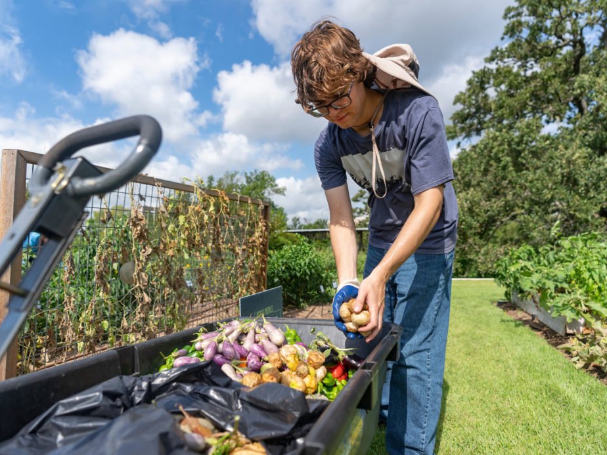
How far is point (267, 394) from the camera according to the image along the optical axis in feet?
3.78

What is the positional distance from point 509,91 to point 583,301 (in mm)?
14152

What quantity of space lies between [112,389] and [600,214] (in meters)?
14.9

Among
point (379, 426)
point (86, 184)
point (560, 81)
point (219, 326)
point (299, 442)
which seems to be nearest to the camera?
point (86, 184)

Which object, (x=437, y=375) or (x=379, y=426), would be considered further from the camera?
(x=379, y=426)

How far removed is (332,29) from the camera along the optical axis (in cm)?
186

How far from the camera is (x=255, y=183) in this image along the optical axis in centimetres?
4944

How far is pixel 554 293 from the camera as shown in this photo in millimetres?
4719

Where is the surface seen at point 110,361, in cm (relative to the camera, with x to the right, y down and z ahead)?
(-65, 45, 139)

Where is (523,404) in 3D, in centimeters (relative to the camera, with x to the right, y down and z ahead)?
(155, 125, 294)

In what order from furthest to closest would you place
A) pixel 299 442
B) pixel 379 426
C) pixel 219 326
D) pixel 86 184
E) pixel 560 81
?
pixel 560 81
pixel 379 426
pixel 219 326
pixel 299 442
pixel 86 184

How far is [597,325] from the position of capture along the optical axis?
3.62 meters

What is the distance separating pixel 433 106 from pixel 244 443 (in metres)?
1.53

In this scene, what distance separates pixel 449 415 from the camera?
2.83 m

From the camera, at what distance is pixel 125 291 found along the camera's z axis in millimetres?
4020

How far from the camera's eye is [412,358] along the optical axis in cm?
205

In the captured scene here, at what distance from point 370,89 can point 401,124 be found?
0.24 meters

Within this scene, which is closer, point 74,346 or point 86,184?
point 86,184

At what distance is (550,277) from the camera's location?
4.76 metres

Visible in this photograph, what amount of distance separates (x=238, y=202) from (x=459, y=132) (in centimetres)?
1567

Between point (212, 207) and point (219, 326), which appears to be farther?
point (212, 207)

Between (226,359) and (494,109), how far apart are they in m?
17.2

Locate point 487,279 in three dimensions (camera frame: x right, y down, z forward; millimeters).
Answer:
(6148, 1731, 13945)
